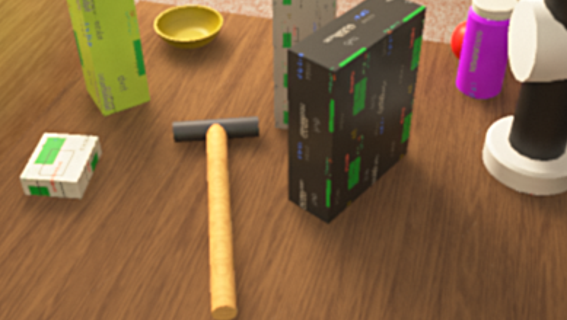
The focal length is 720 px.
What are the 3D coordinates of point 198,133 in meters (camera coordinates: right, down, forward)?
(-0.108, -0.035, 0.924)

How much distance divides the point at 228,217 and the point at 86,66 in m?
0.32

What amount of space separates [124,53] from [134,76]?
0.135 ft

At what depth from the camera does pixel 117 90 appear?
3.174ft

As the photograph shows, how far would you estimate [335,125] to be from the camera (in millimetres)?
736

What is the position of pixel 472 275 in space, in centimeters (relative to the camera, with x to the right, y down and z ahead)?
(20.1, 12.2, 77.3)

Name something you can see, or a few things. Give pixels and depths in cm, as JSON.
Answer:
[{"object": "jar", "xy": [486, 44], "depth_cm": 93.8}, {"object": "bowl", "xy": [188, 26], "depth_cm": 114.1}, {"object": "box", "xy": [61, 166], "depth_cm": 86.4}]

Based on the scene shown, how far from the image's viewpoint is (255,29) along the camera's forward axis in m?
1.14

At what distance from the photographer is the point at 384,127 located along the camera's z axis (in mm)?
828

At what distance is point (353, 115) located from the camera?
0.76 meters

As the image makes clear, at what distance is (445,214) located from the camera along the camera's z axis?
840 millimetres

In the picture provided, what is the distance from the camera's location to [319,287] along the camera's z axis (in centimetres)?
76.3

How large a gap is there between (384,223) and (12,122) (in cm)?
59.4

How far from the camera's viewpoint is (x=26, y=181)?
0.85 m
